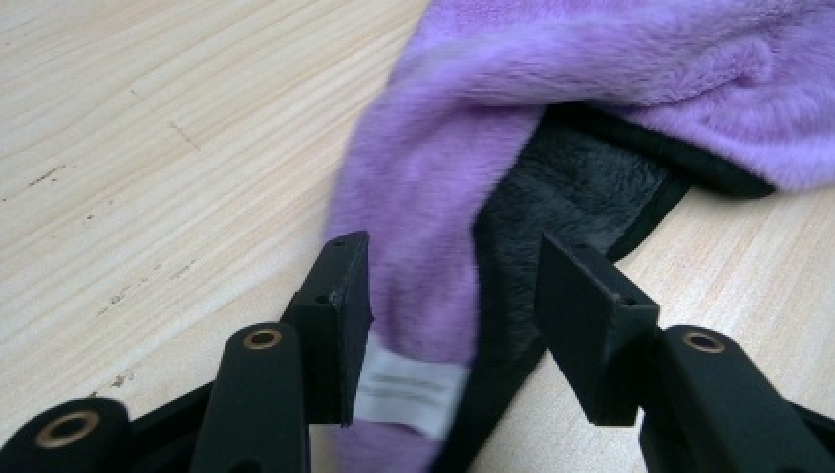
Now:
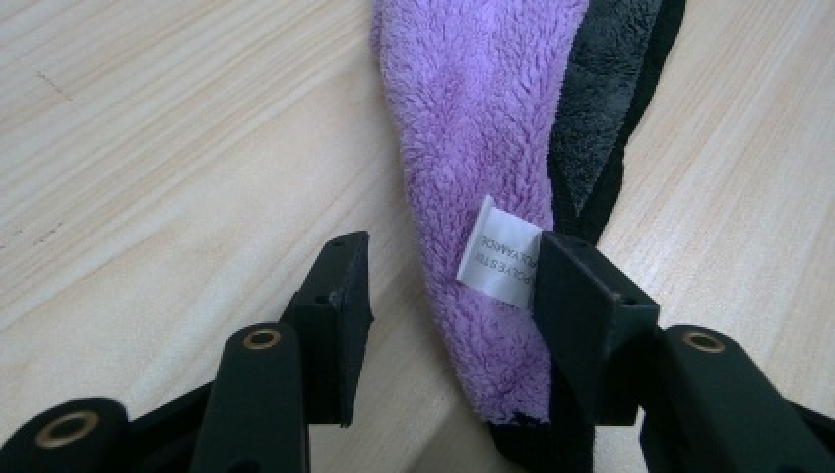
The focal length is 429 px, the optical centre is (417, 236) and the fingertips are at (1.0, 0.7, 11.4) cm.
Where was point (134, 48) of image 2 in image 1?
[252, 104]
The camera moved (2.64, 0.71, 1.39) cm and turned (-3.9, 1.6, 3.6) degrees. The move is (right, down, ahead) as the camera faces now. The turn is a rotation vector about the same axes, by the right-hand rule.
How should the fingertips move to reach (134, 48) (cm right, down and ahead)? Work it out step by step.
Same point in image 1: (252, 104)
Lens distortion: small
Corrected for the turn = (252, 104) rotated by (3.9, -1.6, -3.6) degrees = (225, 81)
Shift in x = 225 - 134 = 91 px
Pixels from centre = 225 - 417 = -192 px
Depth = (focal length · move right - pixels from centre · move ahead) / shift = (429 · 2.64 - (-192) · 1.39) / 91 = (1132.56 - (-266.88)) / 91 = 1399.44 / 91 = 15.4 cm
Right of the camera ≈ -10.3 cm
Down from the camera ≈ -6.9 cm
Offset = (right, down, depth) - fingertips = (-10.3, -6.9, 15.4) - (1.0, 0.7, 11.4) = (-11.3, -7.6, 4.0) cm
Is that point where the fingertips would close? no
